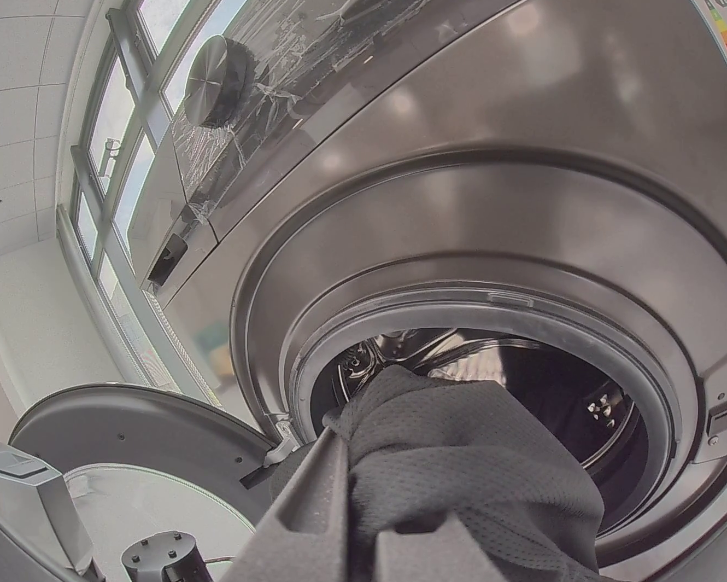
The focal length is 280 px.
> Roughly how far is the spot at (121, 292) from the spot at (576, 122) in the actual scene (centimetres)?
About 328.4 cm.
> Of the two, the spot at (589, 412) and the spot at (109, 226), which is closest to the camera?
The spot at (589, 412).
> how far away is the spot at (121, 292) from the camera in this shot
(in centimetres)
It's roughly 225.1 cm from the lens.
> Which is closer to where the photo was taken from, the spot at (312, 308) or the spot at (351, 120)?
Going with the spot at (351, 120).
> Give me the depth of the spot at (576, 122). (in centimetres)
About 8.5 cm from the camera.
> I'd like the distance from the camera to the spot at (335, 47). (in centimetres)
The camera is 10.4 cm from the spot at (335, 47).
